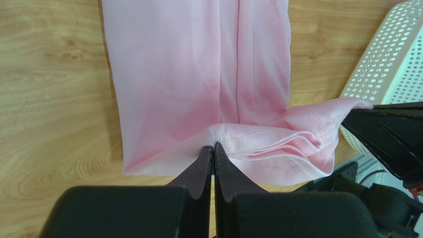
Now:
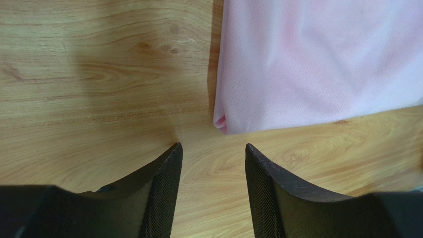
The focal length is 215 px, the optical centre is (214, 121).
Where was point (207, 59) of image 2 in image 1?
[101, 61]
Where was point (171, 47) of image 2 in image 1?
[71, 55]
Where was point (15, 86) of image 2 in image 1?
out of view
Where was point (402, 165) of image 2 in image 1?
hidden
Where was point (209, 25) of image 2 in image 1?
[96, 38]
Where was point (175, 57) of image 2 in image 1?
[75, 61]
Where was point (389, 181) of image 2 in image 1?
hidden
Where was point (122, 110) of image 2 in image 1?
[41, 103]
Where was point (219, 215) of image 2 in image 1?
hidden
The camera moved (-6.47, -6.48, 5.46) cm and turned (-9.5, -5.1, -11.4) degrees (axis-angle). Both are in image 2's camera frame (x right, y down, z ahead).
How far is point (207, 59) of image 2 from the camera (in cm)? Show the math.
In image 1: (101, 61)
Lens distortion: small
Without the rotation = (101, 61) rotated by (9.5, 5.1, 11.4) degrees = (135, 3)
Shift in x = 135 - 207 = -72 px
Pixels from centre = 135 - 214 = -79 px
Depth = (focal length × move right - pixels from centre × move ahead) / shift = (215 × (-6.47) - (-79) × 5.46) / (-72) = (-1391.05 - (-431.34)) / (-72) = -959.71 / (-72) = 13.3 cm
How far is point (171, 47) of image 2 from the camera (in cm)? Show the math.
In image 1: (71, 55)
Lens distortion: small
Without the rotation = (71, 55) rotated by (9.5, 5.1, 11.4) degrees = (107, -8)
Shift in x = 107 - 171 = -64 px
Pixels from centre = 107 - 214 = -107 px
Depth = (focal length × move right - pixels from centre × move ahead) / shift = (215 × (-6.47) - (-107) × 5.46) / (-64) = (-1391.05 - (-584.22)) / (-64) = -806.83 / (-64) = 12.6 cm
